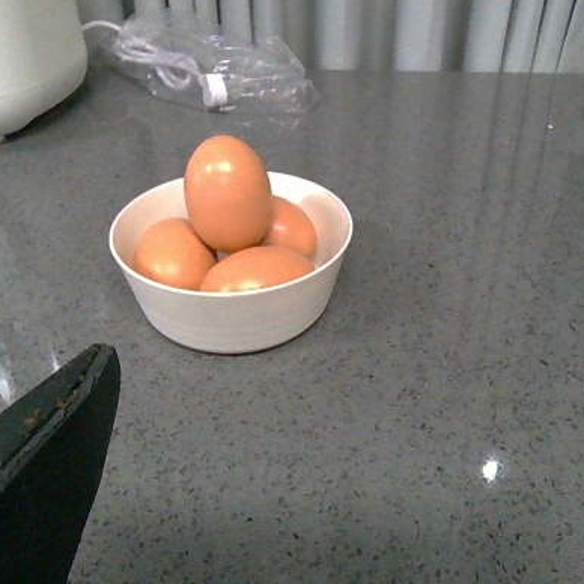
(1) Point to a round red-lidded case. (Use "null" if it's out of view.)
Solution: null
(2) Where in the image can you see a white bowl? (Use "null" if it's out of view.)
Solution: (235,321)
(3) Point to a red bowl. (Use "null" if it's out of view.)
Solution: null
